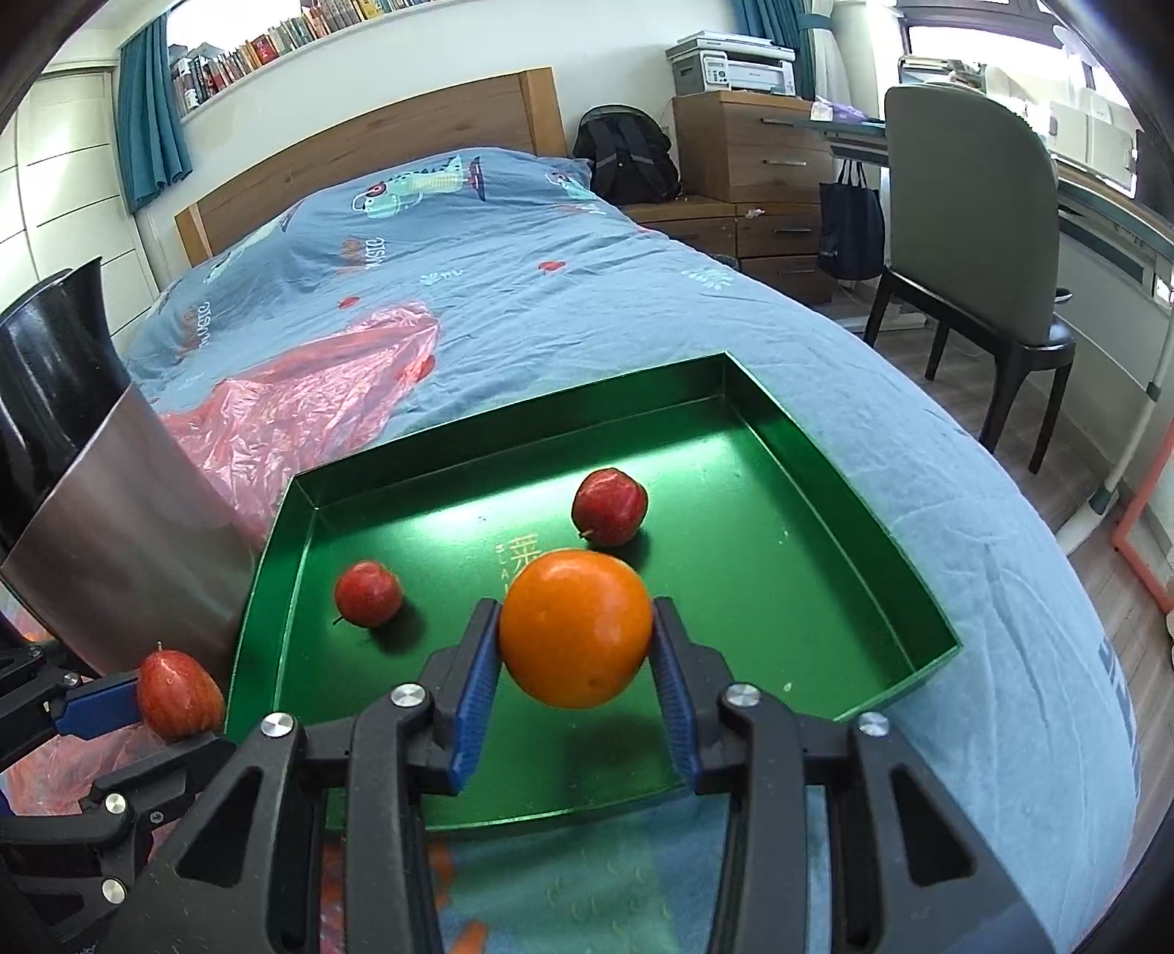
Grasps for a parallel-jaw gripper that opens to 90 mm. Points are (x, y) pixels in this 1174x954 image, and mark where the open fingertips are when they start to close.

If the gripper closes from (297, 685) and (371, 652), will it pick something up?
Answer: No

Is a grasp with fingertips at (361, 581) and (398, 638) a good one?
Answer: Yes

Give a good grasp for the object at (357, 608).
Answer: [[341, 622], [418, 586]]

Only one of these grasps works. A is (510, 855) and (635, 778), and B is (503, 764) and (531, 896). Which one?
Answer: B

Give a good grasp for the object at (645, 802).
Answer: [[548, 789], [563, 857]]

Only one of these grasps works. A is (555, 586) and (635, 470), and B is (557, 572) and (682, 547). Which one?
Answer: A

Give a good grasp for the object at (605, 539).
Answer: [[555, 536], [673, 515]]

